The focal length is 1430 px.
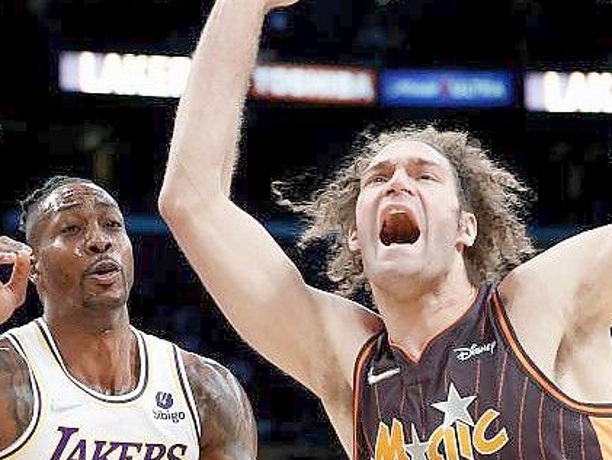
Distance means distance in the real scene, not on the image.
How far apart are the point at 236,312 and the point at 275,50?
12530mm

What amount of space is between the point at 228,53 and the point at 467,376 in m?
1.02

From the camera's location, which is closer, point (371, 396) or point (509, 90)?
point (371, 396)

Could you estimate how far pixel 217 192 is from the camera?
3.47m

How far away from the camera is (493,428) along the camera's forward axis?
297 centimetres

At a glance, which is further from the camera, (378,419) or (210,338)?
(210,338)

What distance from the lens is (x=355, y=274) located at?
4.02 m

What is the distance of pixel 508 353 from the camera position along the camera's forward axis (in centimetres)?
308

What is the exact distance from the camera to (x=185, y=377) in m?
4.52

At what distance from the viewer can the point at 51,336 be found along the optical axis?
175 inches

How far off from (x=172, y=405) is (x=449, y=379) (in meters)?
1.51

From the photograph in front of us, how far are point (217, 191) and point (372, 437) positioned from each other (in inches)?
28.3

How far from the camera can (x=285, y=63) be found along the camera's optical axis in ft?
51.5

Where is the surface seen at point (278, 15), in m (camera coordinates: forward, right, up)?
(16.16, -0.31, 2.42)

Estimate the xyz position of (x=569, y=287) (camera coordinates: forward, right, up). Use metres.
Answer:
(3.11, 0.58, -0.13)

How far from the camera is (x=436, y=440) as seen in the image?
119 inches

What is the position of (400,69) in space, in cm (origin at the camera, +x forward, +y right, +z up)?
(1595, 105, 179)

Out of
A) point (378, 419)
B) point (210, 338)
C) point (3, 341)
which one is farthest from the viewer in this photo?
point (210, 338)

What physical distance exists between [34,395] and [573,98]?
40.3 feet

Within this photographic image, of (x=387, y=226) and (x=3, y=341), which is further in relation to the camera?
(x=3, y=341)

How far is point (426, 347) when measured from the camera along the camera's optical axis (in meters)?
3.22

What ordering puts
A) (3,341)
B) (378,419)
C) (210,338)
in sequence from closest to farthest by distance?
1. (378,419)
2. (3,341)
3. (210,338)

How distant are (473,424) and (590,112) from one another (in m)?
13.2
